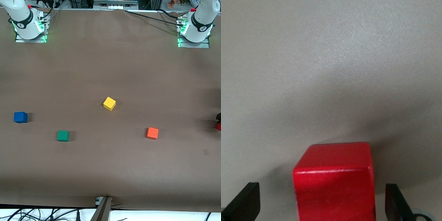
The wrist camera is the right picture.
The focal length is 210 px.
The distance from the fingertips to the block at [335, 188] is 1.7 in.
